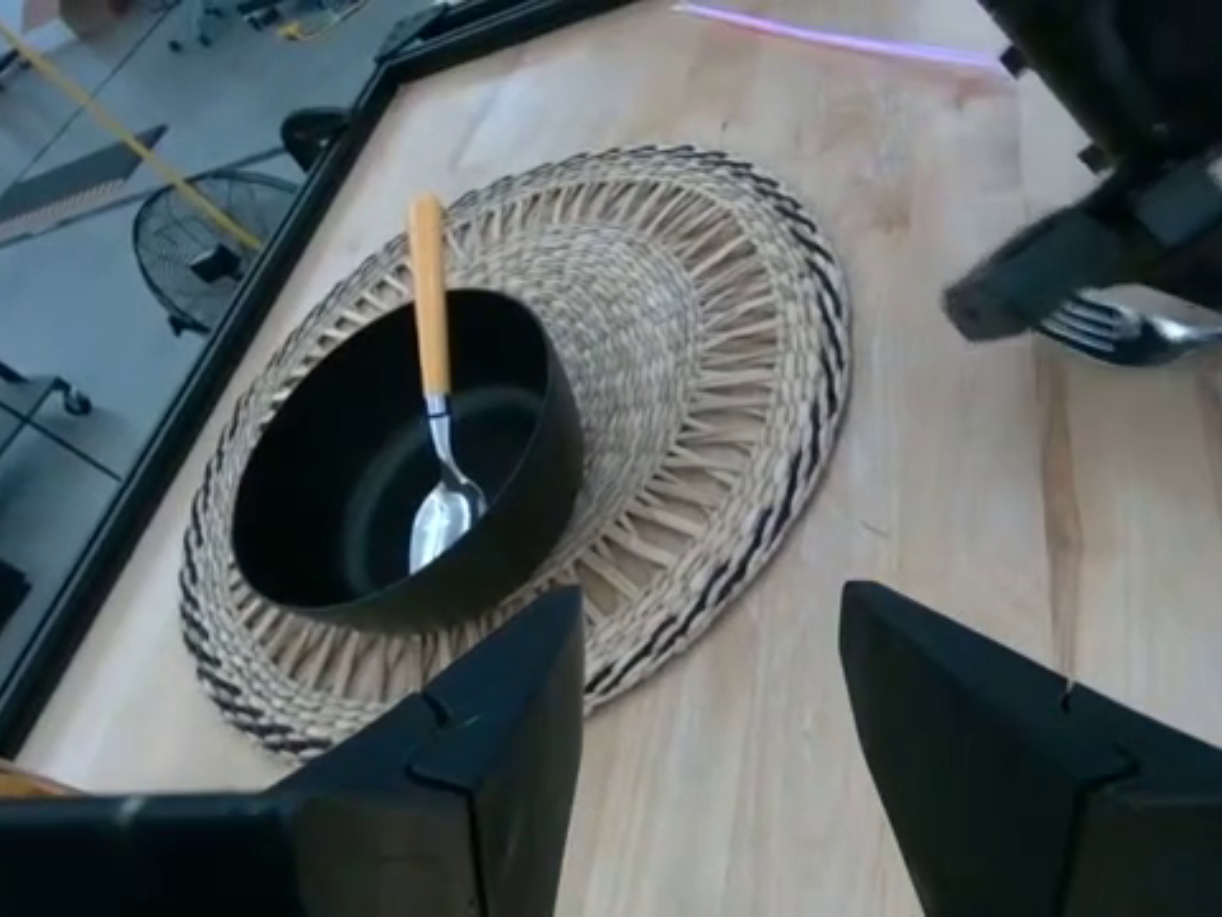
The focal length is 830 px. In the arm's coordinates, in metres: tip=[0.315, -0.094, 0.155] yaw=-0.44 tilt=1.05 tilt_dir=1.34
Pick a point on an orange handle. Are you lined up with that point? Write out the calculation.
Orange handle: at (428, 304)
Going straight down, the gripper lands at: (877, 876)
Gap right in the image ~ -0.144 m
Gap up in the image ~ 0.231 m
Image right, in the arm's axes = (cos(yaw), sin(yaw)) = (cos(-0.44), sin(-0.44)) = (0.905, -0.426)
Image up, in the arm's axes = (-sin(yaw), cos(yaw)) = (0.426, 0.905)
Move = gap right * image right + gap up * image up = -0.144 * (0.905, -0.426) + 0.231 * (0.426, 0.905) = (-0.032, 0.270) m
Target = tip + move = (0.315, -0.094) + (-0.032, 0.270) = (0.283, 0.176) m
Length of the move = sqrt((-0.032)**2 + 0.270**2) = 0.272 m
Lined up (within 0.02 m)? 0.272 >= 0.02, so no
